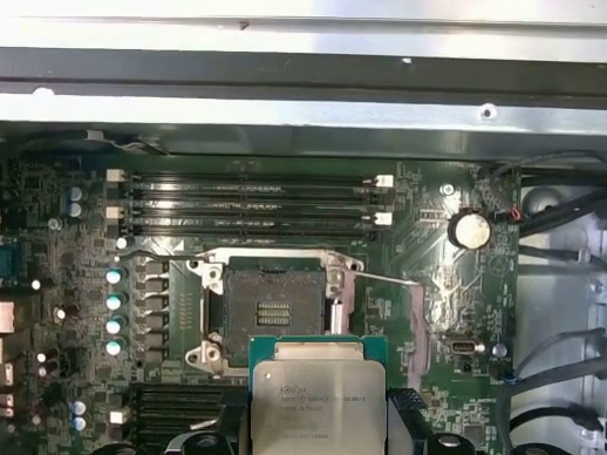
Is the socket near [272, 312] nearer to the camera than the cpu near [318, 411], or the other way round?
The cpu.
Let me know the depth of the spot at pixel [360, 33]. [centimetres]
29.6 cm.
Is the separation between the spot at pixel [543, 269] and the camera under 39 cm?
Yes.
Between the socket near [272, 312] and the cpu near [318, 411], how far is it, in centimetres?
13.0 cm.
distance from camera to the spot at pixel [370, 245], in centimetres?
27.4 cm.
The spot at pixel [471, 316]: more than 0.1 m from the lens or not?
Yes.
